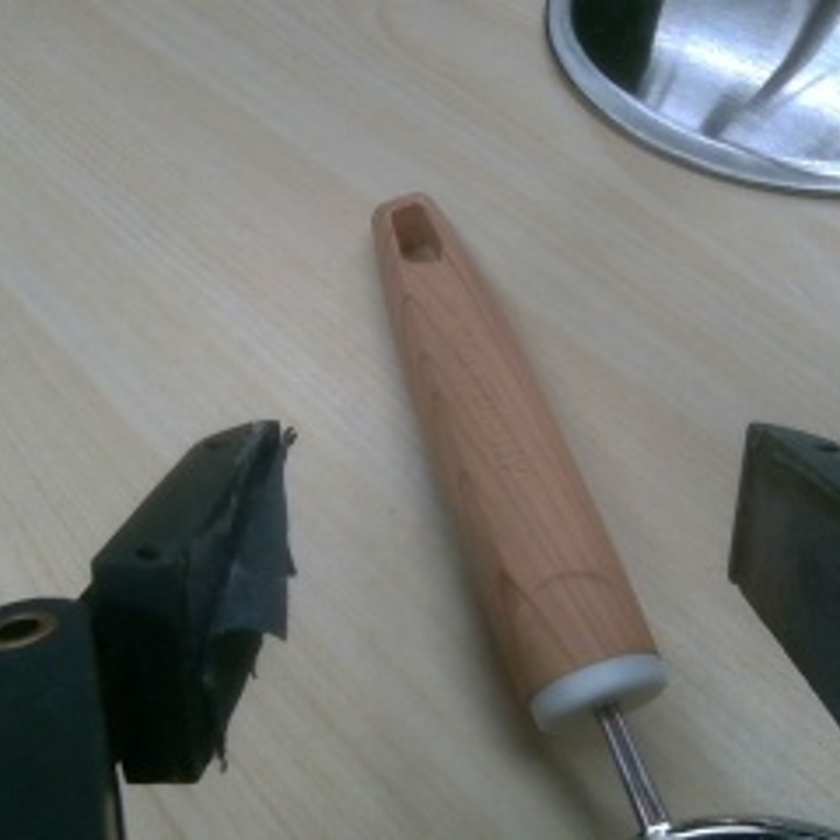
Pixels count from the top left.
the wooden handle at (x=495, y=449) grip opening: 2.3 cm
